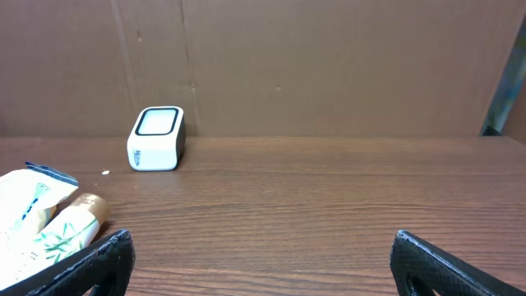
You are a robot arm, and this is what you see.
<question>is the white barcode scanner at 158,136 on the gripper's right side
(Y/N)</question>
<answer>N</answer>
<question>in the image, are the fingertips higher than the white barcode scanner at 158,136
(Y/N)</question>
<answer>N.</answer>
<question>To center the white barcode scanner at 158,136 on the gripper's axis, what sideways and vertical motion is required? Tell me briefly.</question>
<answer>You'd move 19.2 centimeters left and 11.5 centimeters down.</answer>
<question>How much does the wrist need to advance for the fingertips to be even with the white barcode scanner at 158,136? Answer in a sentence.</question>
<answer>Ignoring sideways offset, the white barcode scanner at 158,136 is ahead of the fingertips along the gripper's pointing direction by 38.3 centimeters.</answer>
